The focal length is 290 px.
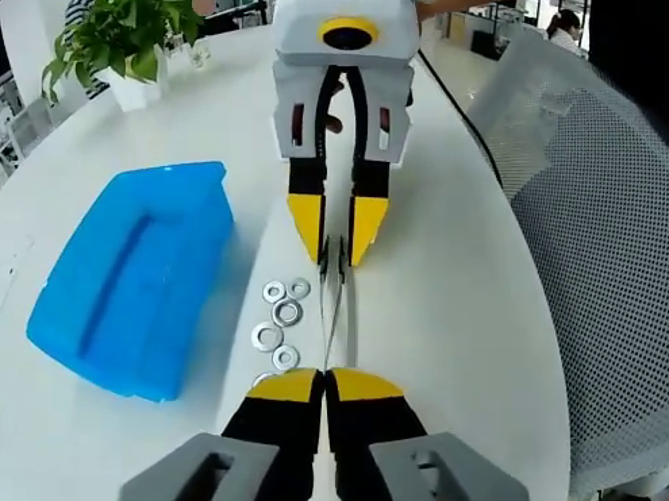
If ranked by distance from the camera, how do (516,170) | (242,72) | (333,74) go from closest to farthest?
1. (333,74)
2. (516,170)
3. (242,72)

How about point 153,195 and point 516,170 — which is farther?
point 516,170

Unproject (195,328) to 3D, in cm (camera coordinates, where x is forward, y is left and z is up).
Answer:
(16.7, 9.0, -5.2)

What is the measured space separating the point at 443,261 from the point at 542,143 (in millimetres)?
206

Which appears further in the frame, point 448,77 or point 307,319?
point 448,77

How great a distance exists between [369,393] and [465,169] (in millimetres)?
253

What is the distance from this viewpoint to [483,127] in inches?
12.69

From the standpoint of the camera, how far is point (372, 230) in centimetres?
17.6

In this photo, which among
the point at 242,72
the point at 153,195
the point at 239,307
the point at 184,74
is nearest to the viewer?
the point at 239,307

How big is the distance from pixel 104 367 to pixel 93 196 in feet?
0.836

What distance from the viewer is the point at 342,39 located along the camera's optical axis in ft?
0.340

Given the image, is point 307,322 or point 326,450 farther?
point 307,322

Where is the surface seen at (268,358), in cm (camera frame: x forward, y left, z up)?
(15.7, 3.8, -6.4)

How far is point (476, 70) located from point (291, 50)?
4348 millimetres

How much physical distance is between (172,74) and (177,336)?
0.843 metres

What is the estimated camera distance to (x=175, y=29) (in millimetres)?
362

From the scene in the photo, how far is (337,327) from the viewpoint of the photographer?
16.9 cm

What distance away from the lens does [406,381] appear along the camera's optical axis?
0.146 m

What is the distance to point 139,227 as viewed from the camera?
22.3cm

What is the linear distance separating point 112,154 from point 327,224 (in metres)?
0.394

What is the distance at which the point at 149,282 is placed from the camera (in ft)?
0.615

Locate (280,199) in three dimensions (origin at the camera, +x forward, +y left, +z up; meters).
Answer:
(0.243, 0.047, 0.045)

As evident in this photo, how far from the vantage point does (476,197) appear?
0.238 m
